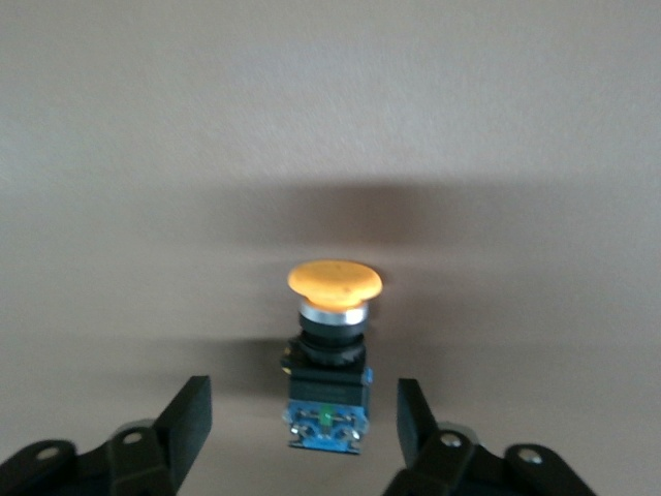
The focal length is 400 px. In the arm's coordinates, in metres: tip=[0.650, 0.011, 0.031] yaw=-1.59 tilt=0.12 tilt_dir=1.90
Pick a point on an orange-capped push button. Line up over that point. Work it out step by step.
Orange-capped push button: pixel (334, 284)
Going straight down, the gripper lands at: (308, 389)
Offset right in the picture ≈ 0.011 m
Offset up in the picture ≈ 0.045 m
Picture right, in the arm's axes = (cos(yaw), sin(yaw)) = (cos(-1.59), sin(-1.59)) = (-0.019, -1.000)
Picture up, in the arm's axes = (-sin(yaw), cos(yaw)) = (1.000, -0.019)
Move = offset right * picture right + offset up * picture up = 0.011 * (-0.019, -1.000) + 0.045 * (1.000, -0.019) = (0.045, -0.012) m
New position = tip + move = (0.650, 0.011) + (0.045, -0.012) = (0.695, -0.001) m
Distance to move = sqrt(0.045^2 + (-0.012)^2) = 0.047 m
Lined up before the move (within 0.02 m)? 0.047 >= 0.02, so no
